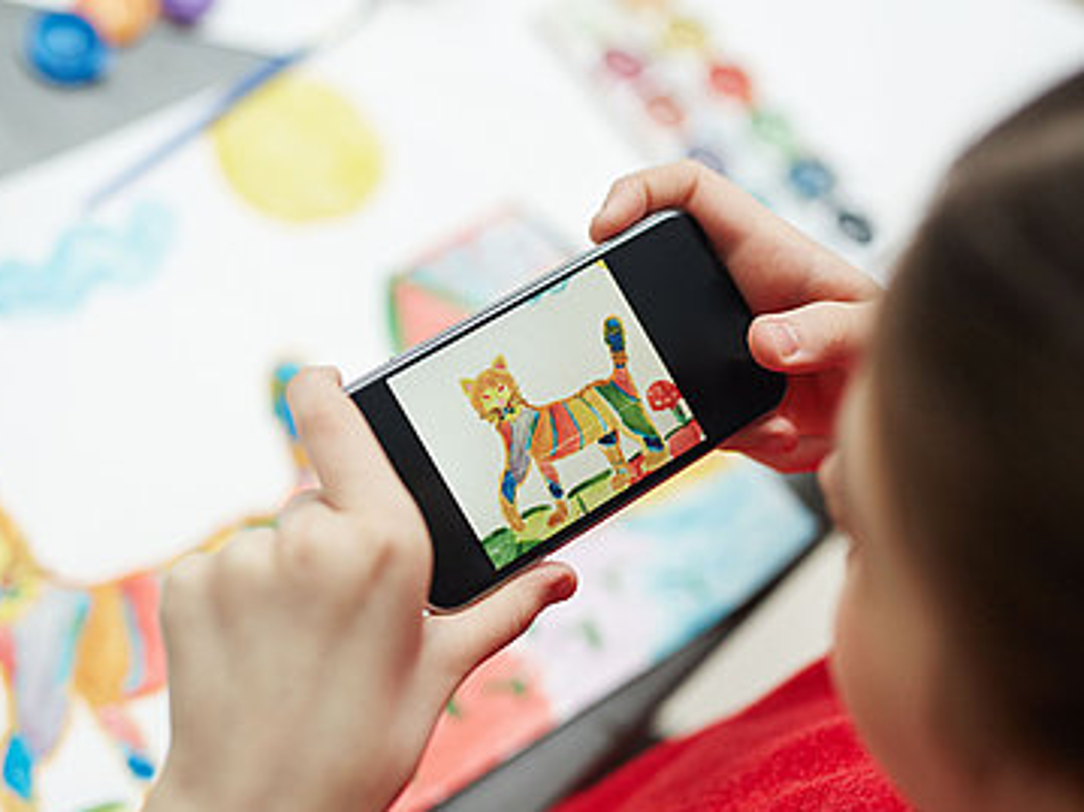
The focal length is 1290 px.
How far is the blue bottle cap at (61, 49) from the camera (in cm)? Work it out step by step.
Opposite edges: (24, 51), (108, 51)
True size ≈ 3.4 cm
Size in pixels = 108 - 24 = 84 px
Distance = focal length * true size / size in pixels = 1290 * 3.4 / 84 = 52.2 cm
